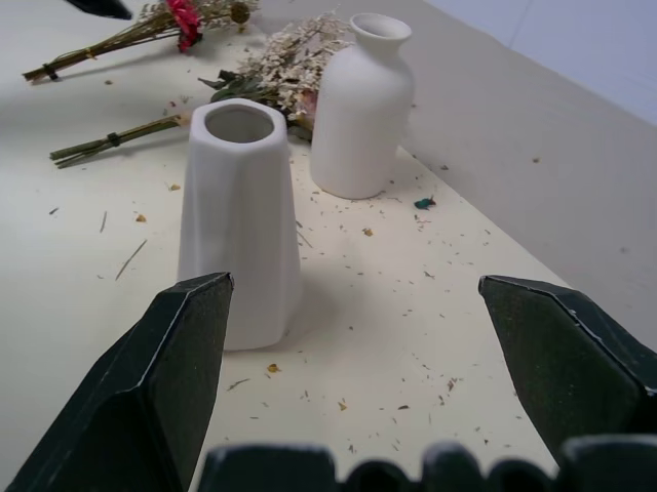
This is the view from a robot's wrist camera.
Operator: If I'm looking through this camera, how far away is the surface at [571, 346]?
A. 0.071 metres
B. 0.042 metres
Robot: A.
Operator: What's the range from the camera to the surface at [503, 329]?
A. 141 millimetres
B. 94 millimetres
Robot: B.
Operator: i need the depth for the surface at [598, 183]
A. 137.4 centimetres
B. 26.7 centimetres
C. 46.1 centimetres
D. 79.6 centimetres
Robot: C.
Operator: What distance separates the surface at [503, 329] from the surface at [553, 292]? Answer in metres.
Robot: 0.020 metres
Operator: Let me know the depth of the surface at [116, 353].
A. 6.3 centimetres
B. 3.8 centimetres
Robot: A.
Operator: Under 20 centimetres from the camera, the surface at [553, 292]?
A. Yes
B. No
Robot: A.
